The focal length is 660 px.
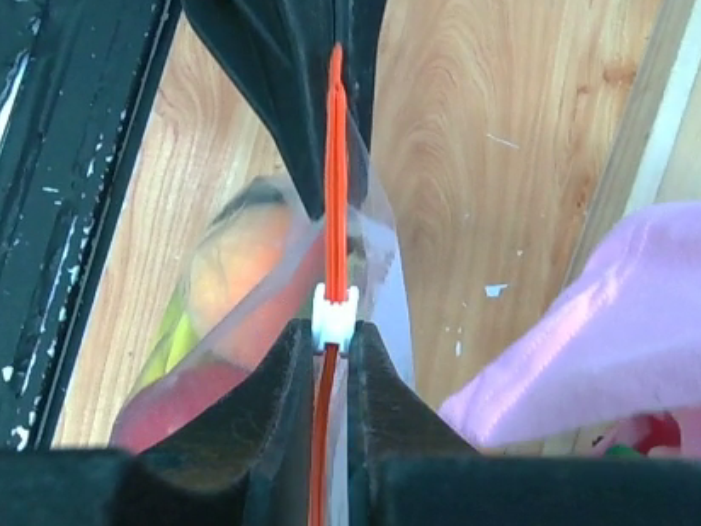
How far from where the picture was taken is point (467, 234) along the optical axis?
0.404 metres

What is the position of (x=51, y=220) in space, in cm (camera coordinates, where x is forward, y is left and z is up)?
(38.0, 17.1, 2.4)

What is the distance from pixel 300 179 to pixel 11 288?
0.270m

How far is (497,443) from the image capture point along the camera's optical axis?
0.172 m

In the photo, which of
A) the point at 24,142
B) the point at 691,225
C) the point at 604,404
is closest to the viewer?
the point at 604,404

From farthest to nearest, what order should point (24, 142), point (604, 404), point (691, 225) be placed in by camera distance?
point (24, 142) → point (691, 225) → point (604, 404)

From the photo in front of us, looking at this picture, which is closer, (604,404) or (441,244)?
(604,404)

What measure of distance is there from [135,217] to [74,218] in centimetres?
3.5

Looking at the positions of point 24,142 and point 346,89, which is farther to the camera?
point 24,142

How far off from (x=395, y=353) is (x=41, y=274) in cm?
27.1

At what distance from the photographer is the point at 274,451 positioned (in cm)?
7.9

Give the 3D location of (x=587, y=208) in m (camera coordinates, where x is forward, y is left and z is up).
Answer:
(0.414, -0.150, 0.034)

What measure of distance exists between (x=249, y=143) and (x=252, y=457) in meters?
0.337

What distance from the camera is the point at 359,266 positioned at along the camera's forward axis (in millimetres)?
165

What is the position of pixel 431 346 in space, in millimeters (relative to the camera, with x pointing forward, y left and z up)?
(393, -48, -49)

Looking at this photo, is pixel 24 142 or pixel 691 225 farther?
pixel 24 142

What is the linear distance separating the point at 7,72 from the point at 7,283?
0.123m

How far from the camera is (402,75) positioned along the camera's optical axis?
0.412 m

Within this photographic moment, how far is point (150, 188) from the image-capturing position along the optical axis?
387 mm

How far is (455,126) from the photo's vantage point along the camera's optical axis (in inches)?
16.19

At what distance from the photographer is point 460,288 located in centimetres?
40.0

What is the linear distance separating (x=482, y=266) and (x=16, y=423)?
0.280 metres

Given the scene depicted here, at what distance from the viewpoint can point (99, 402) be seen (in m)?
0.371
